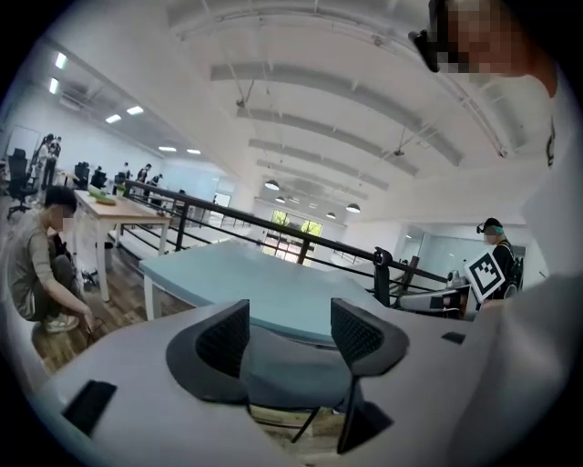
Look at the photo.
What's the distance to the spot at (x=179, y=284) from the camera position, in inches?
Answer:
roughly 14.3 in
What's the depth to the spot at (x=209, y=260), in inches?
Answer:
roughly 25.3 in
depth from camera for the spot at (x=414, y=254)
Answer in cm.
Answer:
roughly 394.6 cm
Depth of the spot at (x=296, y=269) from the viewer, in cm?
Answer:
roughly 99.5 cm
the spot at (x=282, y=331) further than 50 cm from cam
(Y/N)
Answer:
N
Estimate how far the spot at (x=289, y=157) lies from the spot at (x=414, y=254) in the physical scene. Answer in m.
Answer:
roughly 5.836 m
